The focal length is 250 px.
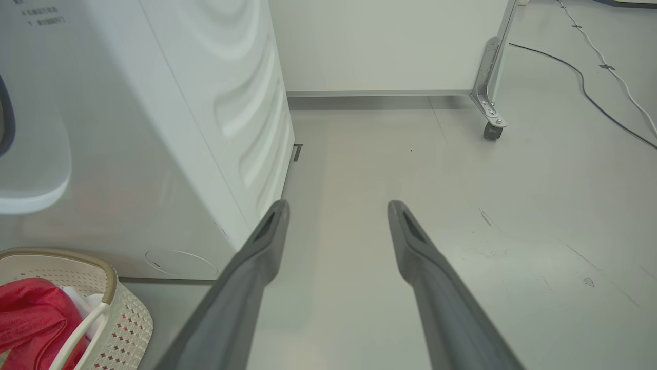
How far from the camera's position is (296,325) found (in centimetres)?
43.0

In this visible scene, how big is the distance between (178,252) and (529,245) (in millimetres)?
645

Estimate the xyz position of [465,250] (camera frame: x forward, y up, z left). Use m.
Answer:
(0.503, -0.096, -0.281)

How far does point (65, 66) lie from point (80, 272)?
1.179ft

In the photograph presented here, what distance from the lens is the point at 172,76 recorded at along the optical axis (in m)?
0.234

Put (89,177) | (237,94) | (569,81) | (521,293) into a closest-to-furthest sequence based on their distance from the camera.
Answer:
(89,177)
(237,94)
(521,293)
(569,81)

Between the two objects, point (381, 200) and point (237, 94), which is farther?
point (381, 200)

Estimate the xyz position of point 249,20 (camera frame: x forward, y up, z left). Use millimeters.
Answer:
(423, 307, 128)

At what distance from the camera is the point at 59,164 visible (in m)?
0.273

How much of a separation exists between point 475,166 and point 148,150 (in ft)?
2.321

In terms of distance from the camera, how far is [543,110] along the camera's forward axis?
823 mm

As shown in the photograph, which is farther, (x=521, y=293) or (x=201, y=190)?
(x=521, y=293)

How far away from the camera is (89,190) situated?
280mm

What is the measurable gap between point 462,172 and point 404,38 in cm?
40.4

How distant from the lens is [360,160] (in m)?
0.716

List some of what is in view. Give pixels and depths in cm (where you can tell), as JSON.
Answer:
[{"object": "castor leg", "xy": [487, 97], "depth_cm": 78.2}, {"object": "floor cable", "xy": [583, 88]}]

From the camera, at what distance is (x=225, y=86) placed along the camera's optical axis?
13.41 inches

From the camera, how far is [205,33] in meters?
0.288
